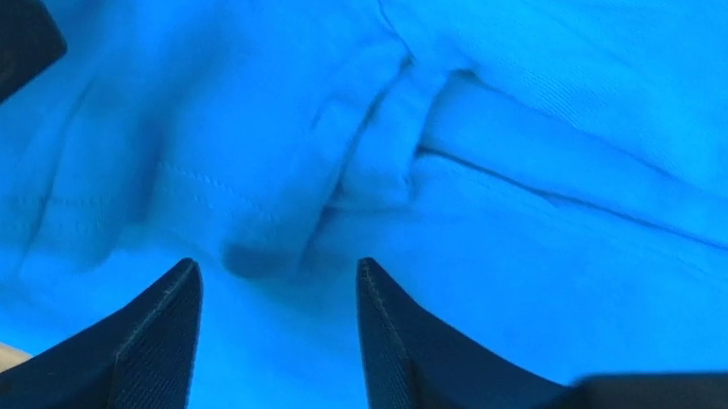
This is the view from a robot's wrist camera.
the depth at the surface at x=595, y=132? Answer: 14.2 centimeters
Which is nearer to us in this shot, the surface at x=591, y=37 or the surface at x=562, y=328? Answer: the surface at x=591, y=37
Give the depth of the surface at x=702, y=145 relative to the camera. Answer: 14.0 centimeters
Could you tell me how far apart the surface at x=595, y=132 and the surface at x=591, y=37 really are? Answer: 2.1 centimeters
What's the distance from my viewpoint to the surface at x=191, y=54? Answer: 14.5 centimeters
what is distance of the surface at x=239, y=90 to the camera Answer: 14.8 centimeters
